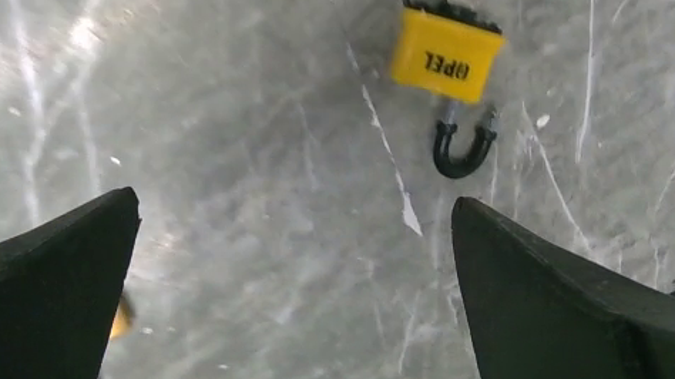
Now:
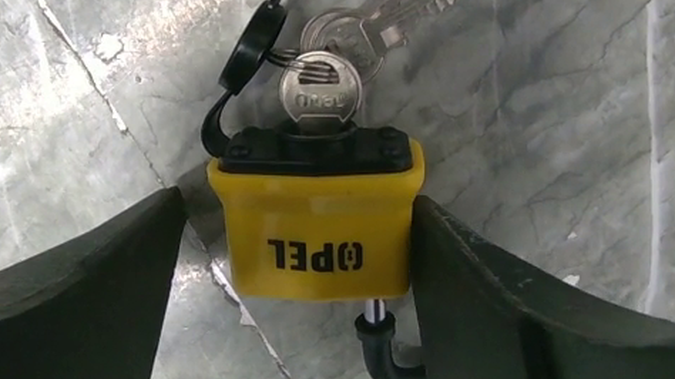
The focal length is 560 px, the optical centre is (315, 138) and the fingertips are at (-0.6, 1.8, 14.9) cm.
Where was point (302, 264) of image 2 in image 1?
[438, 69]
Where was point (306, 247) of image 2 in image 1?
[444, 59]
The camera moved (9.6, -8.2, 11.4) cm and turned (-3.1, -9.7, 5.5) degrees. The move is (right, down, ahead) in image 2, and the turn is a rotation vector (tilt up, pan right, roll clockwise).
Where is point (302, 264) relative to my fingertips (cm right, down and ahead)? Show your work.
Same point in image 1: (438, 69)
Lens distortion: small
Without the rotation = (438, 69) rotated by (3.1, 9.7, -5.5) degrees = (534, 16)
Shift in y = 16 - 264 = -248 px
Pixels from centre = 16 - 138 = -122 px
Depth = (focal length · move down - pixels from centre · move ahead) / shift = (560 · (-8.2) - (-122) · 11.4) / (-248) = (-4592 - (-1390.8)) / (-248) = -3201.2 / (-248) = 12.9 cm
Right of the camera = (x - centre x) · depth / focal length = (302 - 315) · 12.9 / 560 = -0.3 cm
Down from the camera = (y - centre y) · depth / focal length = (264 - 138) · 12.9 / 560 = 2.9 cm
Offset = (right, down, depth) - fingertips = (-0.3, 2.9, 12.9) - (-0.6, 1.8, 14.9) = (0.3, 1.1, -2.0) cm
Between the fingers? yes
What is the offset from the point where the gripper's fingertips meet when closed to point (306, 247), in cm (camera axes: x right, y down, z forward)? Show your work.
Same point in image 1: (444, 59)
Lens distortion: small
Without the rotation = (444, 59) rotated by (3.1, 9.7, -5.5) degrees = (540, 5)
Shift in y = 5 - 247 = -242 px
Pixels from centre = 5 - 138 = -133 px
Depth = (focal length · move down - pixels from centre · move ahead) / shift = (560 · (-8.2) - (-133) · 11.4) / (-242) = (-4592 - (-1516.2)) / (-242) = -3075.8 / (-242) = 12.7 cm
Right of the camera = (x - centre x) · depth / focal length = (306 - 315) · 12.7 / 560 = -0.2 cm
Down from the camera = (y - centre y) · depth / focal length = (247 - 138) · 12.7 / 560 = 2.5 cm
Offset = (right, down, depth) - fingertips = (-0.2, 2.5, 12.7) - (-0.6, 1.8, 14.9) = (0.4, 0.7, -2.2) cm
Between the fingers? maybe
